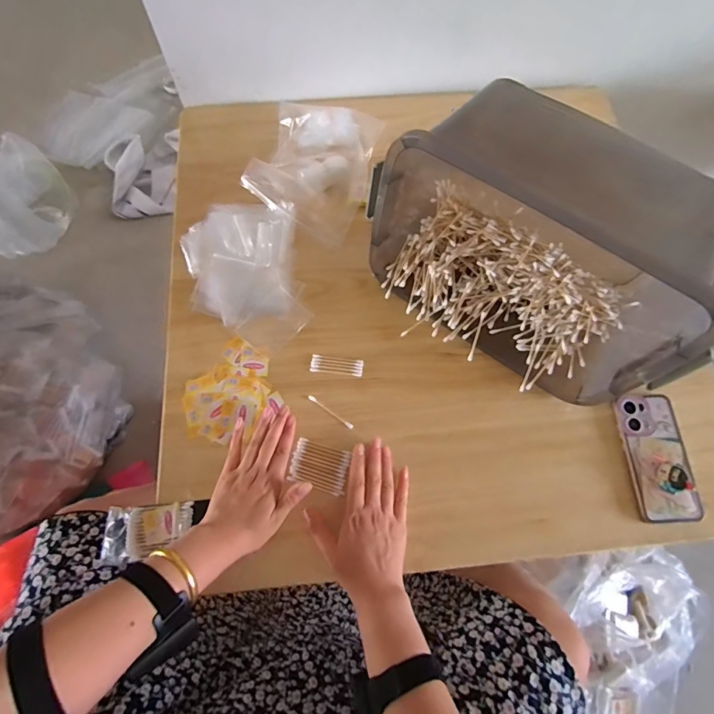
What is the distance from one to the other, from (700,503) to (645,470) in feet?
0.25

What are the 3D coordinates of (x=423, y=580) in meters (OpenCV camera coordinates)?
(0.108, 0.361, 0.673)

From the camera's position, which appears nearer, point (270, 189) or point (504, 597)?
point (504, 597)

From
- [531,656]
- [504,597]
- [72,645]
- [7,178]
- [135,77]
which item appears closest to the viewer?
[72,645]

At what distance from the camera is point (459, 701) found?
16.80 inches

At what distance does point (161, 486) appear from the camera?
53.3 cm

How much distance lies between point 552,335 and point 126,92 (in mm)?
1607

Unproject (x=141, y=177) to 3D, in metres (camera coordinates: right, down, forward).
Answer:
(-0.676, -0.564, 1.307)

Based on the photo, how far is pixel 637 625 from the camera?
35.26 inches

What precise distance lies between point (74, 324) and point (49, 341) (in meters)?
0.07

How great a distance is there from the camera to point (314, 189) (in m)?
0.65

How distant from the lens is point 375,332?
1.977ft

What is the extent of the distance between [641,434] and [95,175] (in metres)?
1.61

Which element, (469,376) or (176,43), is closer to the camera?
(469,376)

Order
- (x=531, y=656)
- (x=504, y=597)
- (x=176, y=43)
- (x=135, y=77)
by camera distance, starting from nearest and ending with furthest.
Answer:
(x=531, y=656)
(x=504, y=597)
(x=176, y=43)
(x=135, y=77)

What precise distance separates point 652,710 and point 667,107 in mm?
1210

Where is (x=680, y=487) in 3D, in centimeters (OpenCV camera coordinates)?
(40.8, 16.5, 52.4)

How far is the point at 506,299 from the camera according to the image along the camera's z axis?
60.1cm

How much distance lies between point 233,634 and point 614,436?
599mm

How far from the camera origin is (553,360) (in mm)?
575

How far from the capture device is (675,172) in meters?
0.41

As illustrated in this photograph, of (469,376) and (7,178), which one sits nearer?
(469,376)

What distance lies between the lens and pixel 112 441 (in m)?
1.04
